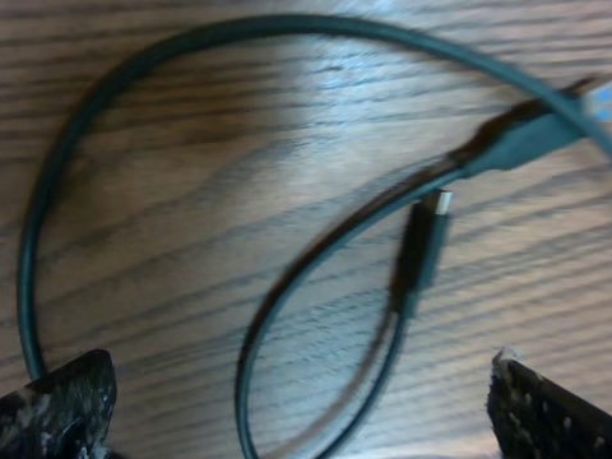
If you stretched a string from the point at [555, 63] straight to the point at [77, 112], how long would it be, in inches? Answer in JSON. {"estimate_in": 5.2}
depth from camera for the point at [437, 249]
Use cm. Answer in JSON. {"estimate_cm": 12.9}
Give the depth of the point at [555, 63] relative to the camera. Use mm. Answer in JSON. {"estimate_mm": 116}
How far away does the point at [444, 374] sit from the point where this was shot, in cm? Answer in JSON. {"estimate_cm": 14.8}
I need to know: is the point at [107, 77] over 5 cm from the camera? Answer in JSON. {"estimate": true}
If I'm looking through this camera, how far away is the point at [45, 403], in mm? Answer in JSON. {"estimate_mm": 71}
